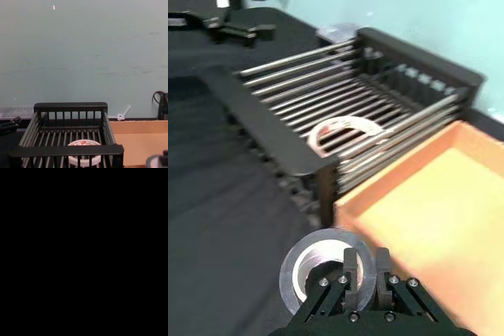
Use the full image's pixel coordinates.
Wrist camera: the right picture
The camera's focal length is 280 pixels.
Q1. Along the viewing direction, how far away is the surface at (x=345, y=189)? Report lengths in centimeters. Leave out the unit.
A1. 26.0

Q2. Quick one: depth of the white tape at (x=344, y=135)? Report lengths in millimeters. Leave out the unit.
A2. 362

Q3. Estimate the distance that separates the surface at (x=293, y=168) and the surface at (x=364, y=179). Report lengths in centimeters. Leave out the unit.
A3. 8.6

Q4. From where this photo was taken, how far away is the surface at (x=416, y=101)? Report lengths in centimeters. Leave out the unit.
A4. 40.0

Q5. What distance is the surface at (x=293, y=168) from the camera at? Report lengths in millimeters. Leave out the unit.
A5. 210

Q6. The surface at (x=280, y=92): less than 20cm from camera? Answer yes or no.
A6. no

